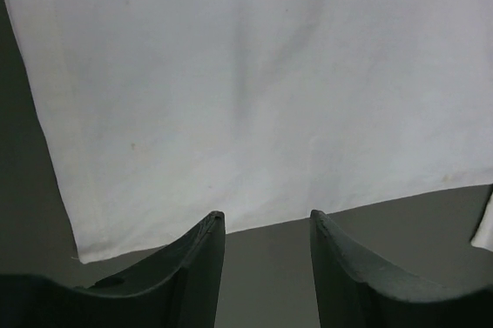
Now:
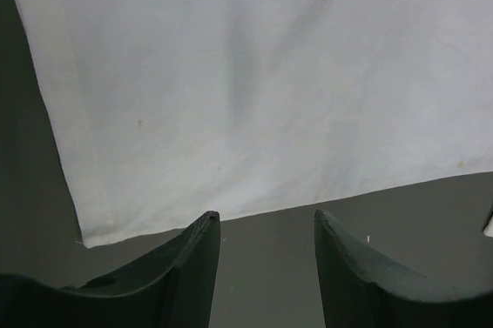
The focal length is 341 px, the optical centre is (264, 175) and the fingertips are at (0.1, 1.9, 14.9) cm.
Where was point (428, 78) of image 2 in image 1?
[413, 96]
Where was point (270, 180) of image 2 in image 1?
[260, 197]
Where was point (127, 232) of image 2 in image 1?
[121, 248]
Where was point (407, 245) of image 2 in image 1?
[394, 257]
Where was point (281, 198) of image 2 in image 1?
[270, 214]
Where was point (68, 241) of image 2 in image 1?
[64, 257]
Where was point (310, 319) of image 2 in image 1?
out of view
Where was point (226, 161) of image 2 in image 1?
[218, 178]
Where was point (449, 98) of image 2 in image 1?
[434, 116]
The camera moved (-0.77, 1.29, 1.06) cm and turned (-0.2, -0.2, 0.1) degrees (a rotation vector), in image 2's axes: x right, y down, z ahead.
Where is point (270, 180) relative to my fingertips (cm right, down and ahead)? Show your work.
In image 1: (260, 197)
Lens distortion: small
Corrected for the turn = (260, 197) rotated by (0.2, 0.2, -0.1) degrees = (261, 196)
Disparity in y = 196 − 180 = 16 px
Pixels from centre = 196 − 175 = 21 px
Depth = (focal length × move down − pixels from centre × move ahead) / disparity = (341 × 1.29 − 21 × 1.06) / 16 = (439.89 − 22.26) / 16 = 417.63 / 16 = 26.1 cm
Right of the camera = (x − centre x) × depth / focal length = (270 − 264) × 26.1 / 341 = 0.5 cm
Down from the camera = (y − centre y) × depth / focal length = (180 − 175) × 26.1 / 341 = 0.4 cm
Offset = (right, down, depth) − fingertips = (0.5, 0.4, 26.1) − (0.1, 1.9, 14.9) = (0.4, -1.5, 11.2) cm
Between the fingers? no
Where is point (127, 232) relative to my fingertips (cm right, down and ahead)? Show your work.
In image 1: (121, 248)
Lens distortion: small
Corrected for the turn = (121, 248) rotated by (0.2, 0.2, -0.1) degrees = (123, 247)
Disparity in y = 247 − 232 = 15 px
Pixels from centre = 247 − 175 = 72 px
Depth = (focal length × move down − pixels from centre × move ahead) / disparity = (341 × 1.29 − 72 × 1.06) / 15 = (439.89 − 76.32) / 15 = 363.57 / 15 = 24.2 cm
Right of the camera = (x − centre x) × depth / focal length = (127 − 264) × 24.2 / 341 = -9.7 cm
Down from the camera = (y − centre y) × depth / focal length = (232 − 175) × 24.2 / 341 = 4.0 cm
Offset = (right, down, depth) − fingertips = (-9.7, 4.0, 24.2) − (0.1, 1.9, 14.9) = (-9.8, 2.1, 9.3) cm
Between the fingers? no
